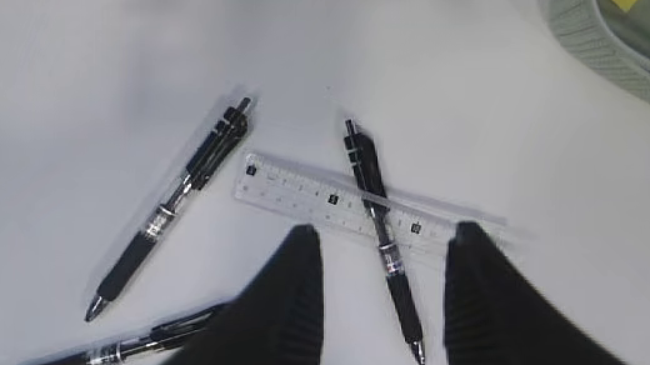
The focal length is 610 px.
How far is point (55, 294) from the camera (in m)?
0.342
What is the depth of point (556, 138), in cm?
36.9
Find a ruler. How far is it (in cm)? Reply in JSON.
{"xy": [298, 191], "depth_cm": 35.5}
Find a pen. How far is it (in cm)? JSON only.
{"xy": [230, 129], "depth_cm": 34.4}
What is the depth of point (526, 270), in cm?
36.6
